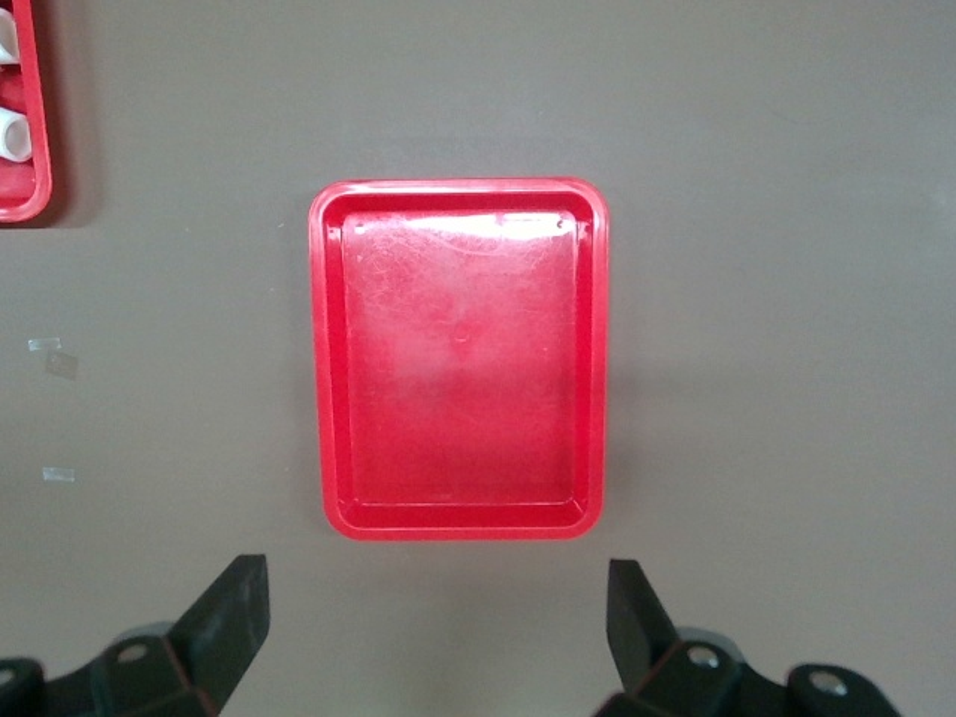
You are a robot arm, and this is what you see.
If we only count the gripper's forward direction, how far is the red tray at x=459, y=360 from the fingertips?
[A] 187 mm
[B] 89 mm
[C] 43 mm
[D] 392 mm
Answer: [D]
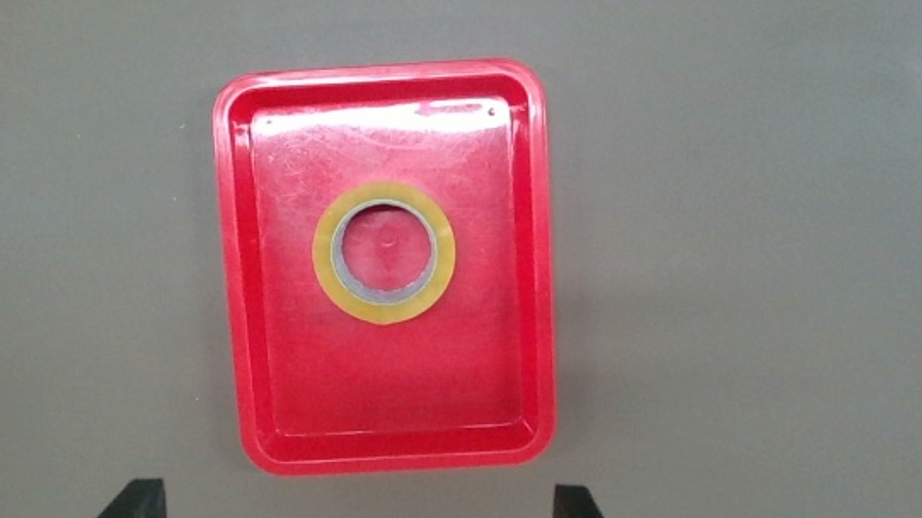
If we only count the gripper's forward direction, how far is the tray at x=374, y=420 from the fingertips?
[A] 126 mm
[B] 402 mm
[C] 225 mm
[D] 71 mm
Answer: [B]
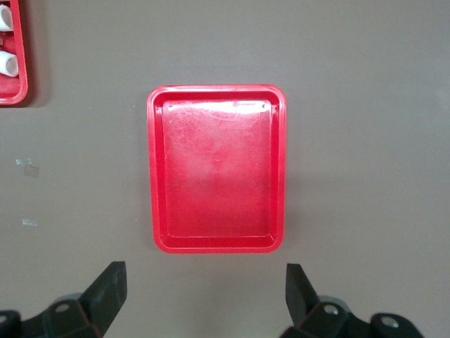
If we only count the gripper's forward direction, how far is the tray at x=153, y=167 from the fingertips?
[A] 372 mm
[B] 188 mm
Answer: [A]
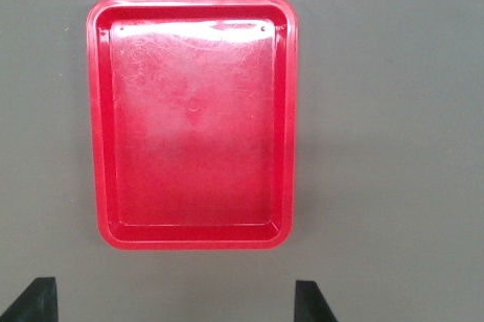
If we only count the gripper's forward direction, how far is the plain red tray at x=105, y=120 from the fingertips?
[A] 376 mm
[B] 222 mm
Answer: [A]
